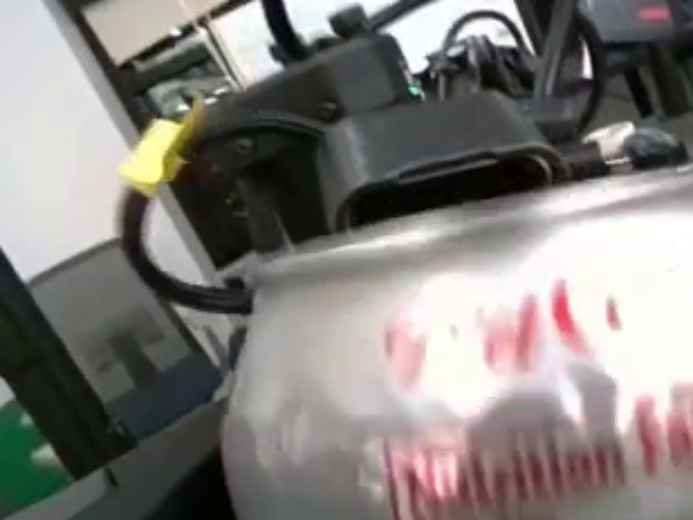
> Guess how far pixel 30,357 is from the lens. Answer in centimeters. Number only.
56.0
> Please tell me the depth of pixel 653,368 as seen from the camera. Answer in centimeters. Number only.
5.9
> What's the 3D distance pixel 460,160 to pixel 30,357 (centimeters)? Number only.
48.3
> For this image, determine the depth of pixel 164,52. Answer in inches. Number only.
132.0
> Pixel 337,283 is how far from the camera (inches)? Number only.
2.8
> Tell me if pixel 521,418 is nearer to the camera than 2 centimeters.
no
